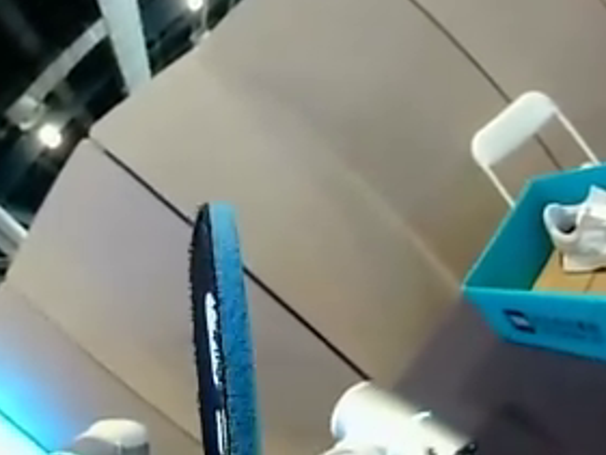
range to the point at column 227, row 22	6.0 feet.
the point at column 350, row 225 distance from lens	6.2 feet.
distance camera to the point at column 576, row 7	5.7 feet.
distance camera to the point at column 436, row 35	6.2 feet.
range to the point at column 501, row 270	2.6 feet.
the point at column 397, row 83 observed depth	6.3 feet.
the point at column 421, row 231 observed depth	6.6 feet.
